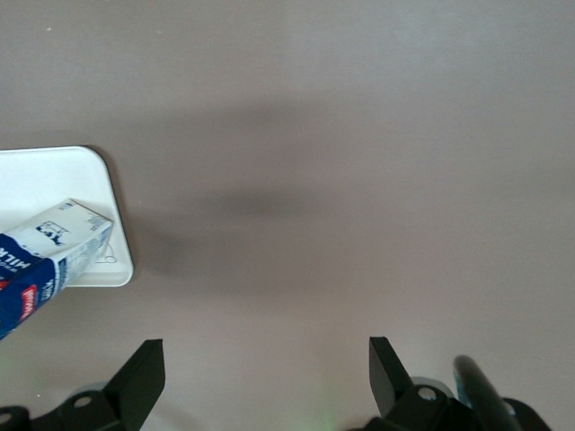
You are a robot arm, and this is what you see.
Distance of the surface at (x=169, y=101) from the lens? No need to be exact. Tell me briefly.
Somewhere near 43 cm.

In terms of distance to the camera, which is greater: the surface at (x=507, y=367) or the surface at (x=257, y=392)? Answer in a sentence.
The surface at (x=257, y=392) is more distant.

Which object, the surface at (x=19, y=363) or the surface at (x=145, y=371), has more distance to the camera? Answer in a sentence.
The surface at (x=19, y=363) sits farther back.

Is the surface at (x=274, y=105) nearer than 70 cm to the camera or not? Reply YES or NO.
YES

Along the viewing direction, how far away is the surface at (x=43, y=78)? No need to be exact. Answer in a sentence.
It's 44 cm away.

